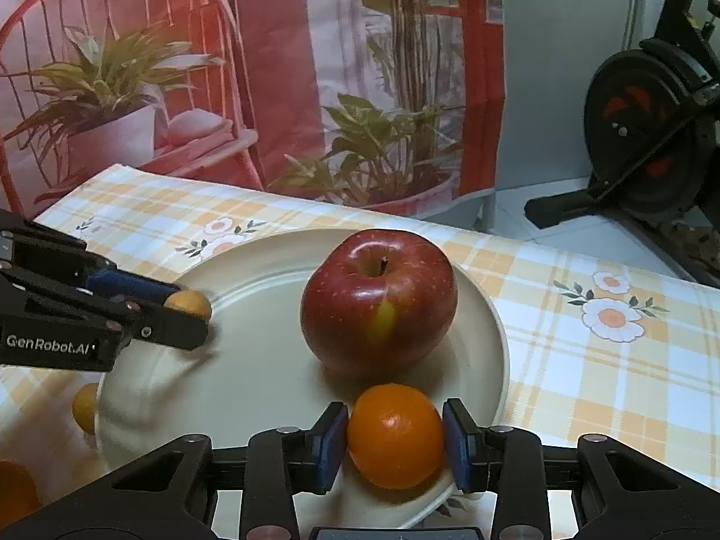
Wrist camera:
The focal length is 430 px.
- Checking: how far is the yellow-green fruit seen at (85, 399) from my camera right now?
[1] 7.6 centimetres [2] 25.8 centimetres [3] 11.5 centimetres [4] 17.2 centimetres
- 4
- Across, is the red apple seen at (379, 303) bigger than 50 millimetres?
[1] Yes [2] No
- 1
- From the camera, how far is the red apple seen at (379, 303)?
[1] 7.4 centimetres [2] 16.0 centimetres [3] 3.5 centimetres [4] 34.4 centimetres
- 2
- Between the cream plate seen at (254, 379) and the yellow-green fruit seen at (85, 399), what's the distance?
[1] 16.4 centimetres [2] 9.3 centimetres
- 2
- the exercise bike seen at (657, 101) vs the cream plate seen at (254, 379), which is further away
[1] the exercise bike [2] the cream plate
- 1
